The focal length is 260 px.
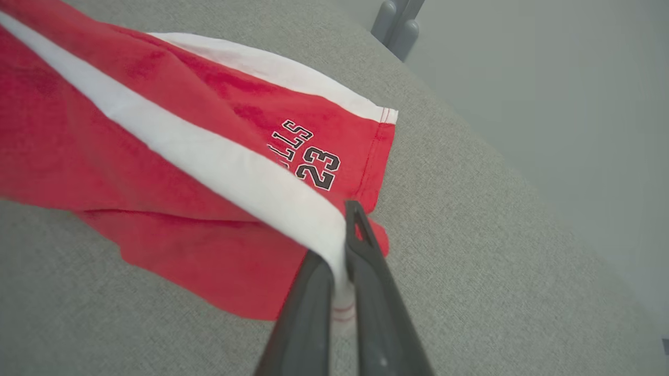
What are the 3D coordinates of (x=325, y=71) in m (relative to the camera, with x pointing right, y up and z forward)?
(-0.006, 0.120, 0.264)

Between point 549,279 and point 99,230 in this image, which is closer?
point 99,230

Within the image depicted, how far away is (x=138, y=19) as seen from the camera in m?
0.24

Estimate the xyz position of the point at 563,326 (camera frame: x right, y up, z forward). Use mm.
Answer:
(221, -131, 234)

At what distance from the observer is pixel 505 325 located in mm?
218

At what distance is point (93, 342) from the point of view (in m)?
0.16

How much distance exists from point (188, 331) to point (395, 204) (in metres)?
0.18

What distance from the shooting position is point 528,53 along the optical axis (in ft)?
1.38

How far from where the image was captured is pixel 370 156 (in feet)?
0.78

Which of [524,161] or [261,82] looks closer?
[261,82]

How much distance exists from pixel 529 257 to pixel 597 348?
114 millimetres

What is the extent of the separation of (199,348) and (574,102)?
611 millimetres

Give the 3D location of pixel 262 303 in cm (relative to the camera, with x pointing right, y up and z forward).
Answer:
(-4.8, -8.0, 17.7)

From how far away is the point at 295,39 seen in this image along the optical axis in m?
0.27

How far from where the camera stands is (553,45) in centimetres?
39.0

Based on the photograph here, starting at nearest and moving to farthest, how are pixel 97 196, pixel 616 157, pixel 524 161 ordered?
1. pixel 97 196
2. pixel 616 157
3. pixel 524 161

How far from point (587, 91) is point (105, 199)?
630mm

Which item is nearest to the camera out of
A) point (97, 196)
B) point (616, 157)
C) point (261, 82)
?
point (97, 196)

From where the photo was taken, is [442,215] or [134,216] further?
[442,215]

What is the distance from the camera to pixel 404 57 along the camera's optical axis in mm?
600

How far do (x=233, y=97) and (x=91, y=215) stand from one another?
0.14 metres

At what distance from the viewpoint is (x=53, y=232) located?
0.17 meters

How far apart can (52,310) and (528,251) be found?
39.1 cm
